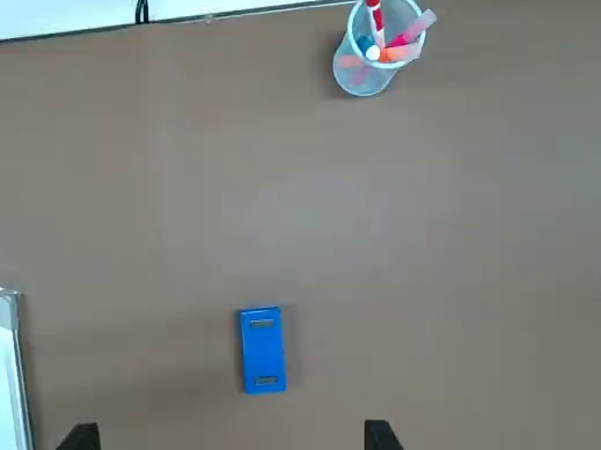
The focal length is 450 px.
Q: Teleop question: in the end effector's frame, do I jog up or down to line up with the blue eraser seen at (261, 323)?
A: down
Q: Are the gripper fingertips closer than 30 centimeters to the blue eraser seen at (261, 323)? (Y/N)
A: N
